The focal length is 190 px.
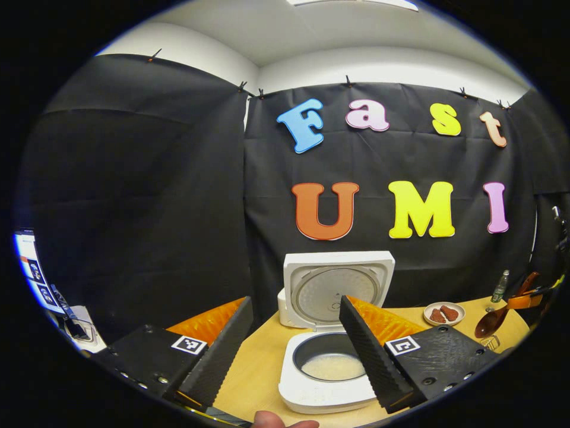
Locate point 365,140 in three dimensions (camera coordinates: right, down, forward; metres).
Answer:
(0.394, -0.421, 0.824)

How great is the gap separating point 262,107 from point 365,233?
1.021 metres

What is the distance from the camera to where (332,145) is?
2.905 feet

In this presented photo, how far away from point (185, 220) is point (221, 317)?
0.732 meters

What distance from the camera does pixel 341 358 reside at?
1.147ft

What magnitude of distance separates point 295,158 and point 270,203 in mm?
295

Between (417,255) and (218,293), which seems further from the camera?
(218,293)

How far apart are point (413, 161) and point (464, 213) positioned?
39.8 centimetres

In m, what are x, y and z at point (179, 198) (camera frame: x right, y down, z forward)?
(-0.445, -0.072, 0.709)

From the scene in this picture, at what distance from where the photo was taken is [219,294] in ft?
2.707

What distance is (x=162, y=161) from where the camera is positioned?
63.5 cm

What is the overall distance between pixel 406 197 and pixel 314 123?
0.638m

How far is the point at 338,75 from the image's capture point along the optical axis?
86.7 cm

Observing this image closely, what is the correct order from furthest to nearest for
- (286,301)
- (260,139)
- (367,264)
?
1. (260,139)
2. (286,301)
3. (367,264)

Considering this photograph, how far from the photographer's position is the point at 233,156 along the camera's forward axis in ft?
3.077

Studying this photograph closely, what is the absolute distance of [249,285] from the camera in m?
0.985

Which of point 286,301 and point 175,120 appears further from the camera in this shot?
point 175,120

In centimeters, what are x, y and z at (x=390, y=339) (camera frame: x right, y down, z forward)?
(5.4, 7.6, 6.8)

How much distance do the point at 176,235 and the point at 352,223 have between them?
2.591 feet

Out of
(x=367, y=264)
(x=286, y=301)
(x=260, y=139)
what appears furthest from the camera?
(x=260, y=139)

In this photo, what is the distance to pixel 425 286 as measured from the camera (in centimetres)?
68.5

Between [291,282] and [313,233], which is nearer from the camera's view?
[291,282]

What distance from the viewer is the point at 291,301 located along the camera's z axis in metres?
0.393
